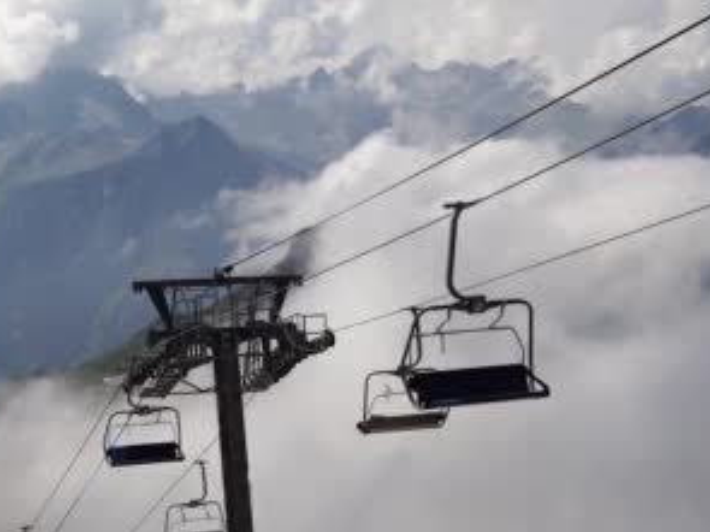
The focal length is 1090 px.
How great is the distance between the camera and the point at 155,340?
32383 millimetres

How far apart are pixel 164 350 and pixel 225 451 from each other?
368 centimetres

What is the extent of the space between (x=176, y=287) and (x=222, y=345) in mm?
2177

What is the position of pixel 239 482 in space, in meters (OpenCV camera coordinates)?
(-3.27, 6.11, 30.93)

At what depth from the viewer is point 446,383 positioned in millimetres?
23664

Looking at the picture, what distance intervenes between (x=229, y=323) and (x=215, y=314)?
1.22 m

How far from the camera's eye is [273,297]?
33.5 m

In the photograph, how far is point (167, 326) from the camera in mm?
33259

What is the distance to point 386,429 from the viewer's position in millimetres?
25957

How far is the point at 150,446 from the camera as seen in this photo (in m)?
31.7

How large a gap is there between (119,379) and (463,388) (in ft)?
51.4

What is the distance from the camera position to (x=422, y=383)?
77.8 ft

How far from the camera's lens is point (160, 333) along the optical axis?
32.5 metres

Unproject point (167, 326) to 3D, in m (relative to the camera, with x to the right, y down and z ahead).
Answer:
(-5.75, 1.86, 33.26)

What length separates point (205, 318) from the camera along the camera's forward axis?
117 feet

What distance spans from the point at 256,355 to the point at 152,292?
398 cm

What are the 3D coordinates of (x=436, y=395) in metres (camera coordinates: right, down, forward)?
(1.72, 2.75, 23.45)
